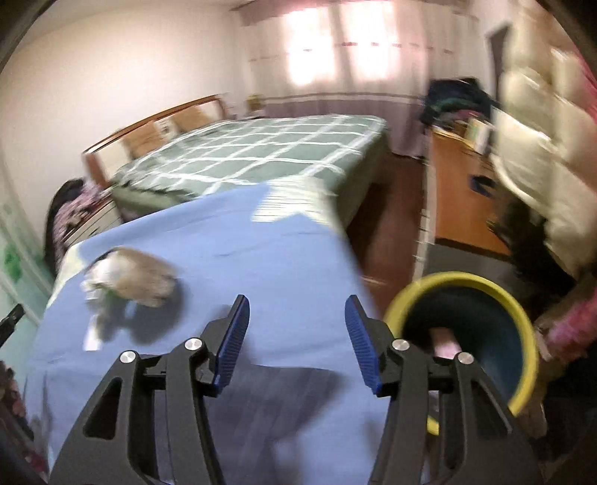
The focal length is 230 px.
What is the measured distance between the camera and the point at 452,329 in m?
0.30

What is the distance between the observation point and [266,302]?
0.766 feet

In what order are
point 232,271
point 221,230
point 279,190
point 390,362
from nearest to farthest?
point 390,362 → point 232,271 → point 221,230 → point 279,190

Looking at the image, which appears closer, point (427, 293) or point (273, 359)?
point (273, 359)

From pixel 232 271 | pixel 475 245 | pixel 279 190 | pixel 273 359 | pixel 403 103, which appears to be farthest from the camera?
pixel 403 103

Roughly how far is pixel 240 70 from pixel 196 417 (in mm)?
3820

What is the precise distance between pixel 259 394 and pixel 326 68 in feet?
10.40

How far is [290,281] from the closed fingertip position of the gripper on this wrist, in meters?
0.12

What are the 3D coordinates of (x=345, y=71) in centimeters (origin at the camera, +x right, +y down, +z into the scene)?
(60.0, -210.4, 217.4)

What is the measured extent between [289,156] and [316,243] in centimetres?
93.5

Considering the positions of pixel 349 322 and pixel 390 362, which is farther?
pixel 349 322

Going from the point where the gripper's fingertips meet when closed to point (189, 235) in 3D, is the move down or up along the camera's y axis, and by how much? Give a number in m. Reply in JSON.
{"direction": "up", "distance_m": 0.050}

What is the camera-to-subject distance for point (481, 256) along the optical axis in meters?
0.46

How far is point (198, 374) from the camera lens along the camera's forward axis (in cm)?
6.1

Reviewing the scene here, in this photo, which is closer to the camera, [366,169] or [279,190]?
[279,190]

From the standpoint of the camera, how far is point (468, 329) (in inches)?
11.01

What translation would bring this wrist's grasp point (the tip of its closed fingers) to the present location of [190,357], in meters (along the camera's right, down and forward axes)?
(-0.037, 0.002, -0.064)

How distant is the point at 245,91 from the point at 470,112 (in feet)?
10.01

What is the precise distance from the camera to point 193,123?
2178 mm

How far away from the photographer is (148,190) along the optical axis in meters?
1.22

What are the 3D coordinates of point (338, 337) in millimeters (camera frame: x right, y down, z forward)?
(38, 84, 193)

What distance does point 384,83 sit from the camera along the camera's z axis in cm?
206.0

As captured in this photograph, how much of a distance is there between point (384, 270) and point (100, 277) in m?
1.40

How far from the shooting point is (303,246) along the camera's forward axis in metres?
0.29

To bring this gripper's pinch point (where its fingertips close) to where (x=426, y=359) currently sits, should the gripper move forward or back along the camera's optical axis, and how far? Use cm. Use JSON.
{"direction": "back", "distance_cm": 6.6}

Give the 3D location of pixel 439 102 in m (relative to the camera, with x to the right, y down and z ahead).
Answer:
(1.289, -1.280, 1.468)

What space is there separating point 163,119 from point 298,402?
2784 mm
